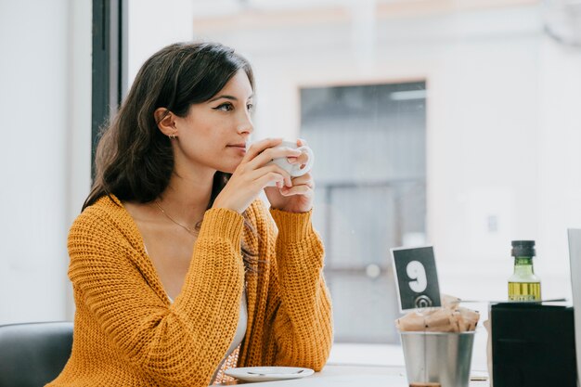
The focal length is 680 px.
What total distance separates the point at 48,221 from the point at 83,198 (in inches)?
5.4

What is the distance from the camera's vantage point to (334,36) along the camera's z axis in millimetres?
6020

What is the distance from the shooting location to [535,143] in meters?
5.10

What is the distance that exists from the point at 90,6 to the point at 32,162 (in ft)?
1.77

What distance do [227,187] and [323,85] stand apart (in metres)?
4.72

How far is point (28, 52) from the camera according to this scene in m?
1.91

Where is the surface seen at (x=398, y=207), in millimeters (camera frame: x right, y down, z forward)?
(841, 108, 5309)

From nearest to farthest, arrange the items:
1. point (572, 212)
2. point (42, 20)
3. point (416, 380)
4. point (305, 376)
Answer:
point (416, 380)
point (305, 376)
point (42, 20)
point (572, 212)

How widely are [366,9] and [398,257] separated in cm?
525

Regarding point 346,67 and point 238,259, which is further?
point 346,67

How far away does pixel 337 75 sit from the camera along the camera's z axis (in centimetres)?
596

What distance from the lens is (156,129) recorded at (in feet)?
4.91

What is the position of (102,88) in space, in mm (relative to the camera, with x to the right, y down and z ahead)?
(-577, -322, 2096)

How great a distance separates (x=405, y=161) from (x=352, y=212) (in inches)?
45.3

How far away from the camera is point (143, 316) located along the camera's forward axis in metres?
1.20

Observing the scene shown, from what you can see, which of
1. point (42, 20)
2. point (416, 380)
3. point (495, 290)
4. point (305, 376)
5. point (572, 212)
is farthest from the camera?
point (495, 290)

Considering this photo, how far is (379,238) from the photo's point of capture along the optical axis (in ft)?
17.4

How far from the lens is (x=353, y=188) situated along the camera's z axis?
217 inches

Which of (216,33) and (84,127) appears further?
(216,33)

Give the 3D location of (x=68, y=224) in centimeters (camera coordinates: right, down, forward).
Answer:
(-68, 9, 209)

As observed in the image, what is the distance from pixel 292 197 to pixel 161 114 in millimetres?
337

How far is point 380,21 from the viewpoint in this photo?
229 inches

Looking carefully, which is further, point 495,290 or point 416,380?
point 495,290
